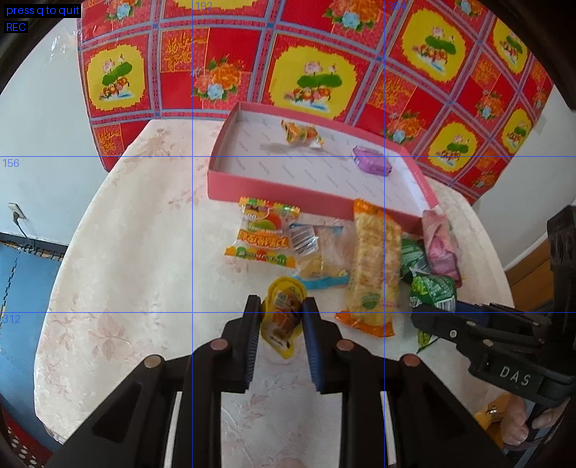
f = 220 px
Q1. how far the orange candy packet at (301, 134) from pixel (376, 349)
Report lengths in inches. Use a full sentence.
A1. As the crow flies, the orange candy packet at (301, 134) to pixel (376, 349) is 9.9 inches.

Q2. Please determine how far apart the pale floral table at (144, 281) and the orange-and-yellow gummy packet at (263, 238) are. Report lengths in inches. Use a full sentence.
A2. The pale floral table at (144, 281) and the orange-and-yellow gummy packet at (263, 238) sit about 3.7 inches from each other.

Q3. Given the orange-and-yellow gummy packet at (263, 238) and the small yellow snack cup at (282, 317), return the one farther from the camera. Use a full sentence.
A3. Between the orange-and-yellow gummy packet at (263, 238) and the small yellow snack cup at (282, 317), the one lying at greater depth is the orange-and-yellow gummy packet.

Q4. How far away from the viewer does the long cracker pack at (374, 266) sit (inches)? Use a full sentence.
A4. Looking through the camera, the long cracker pack at (374, 266) is about 6.0 inches away.

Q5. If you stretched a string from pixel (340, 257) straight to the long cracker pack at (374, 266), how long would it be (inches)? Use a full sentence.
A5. Pixel (340, 257) and the long cracker pack at (374, 266) are 1.1 inches apart.

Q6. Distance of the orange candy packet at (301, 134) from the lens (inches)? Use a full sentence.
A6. The orange candy packet at (301, 134) lies at roughly 10.0 inches from the camera.

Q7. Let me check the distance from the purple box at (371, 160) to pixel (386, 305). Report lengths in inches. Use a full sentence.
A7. Measured in 3D, the distance from the purple box at (371, 160) to pixel (386, 305) is 8.1 inches.

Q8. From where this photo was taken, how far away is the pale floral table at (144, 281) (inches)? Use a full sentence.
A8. In this image, the depth of the pale floral table at (144, 281) is roughly 5.4 inches.

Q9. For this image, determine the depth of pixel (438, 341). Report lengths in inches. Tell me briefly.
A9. Pixel (438, 341) appears at a camera distance of 6.3 inches.

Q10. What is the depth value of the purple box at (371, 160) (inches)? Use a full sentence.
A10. The range from the camera to the purple box at (371, 160) is 10.5 inches.

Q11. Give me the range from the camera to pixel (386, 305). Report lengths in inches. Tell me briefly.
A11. The camera is separated from pixel (386, 305) by 5.7 inches.

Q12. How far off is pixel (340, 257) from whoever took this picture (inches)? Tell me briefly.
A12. In camera coordinates, pixel (340, 257) has a depth of 6.4 inches.

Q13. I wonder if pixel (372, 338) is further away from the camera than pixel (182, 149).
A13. No

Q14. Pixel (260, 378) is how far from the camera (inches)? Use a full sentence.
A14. From the look of it, pixel (260, 378) is 4.8 inches from the camera.

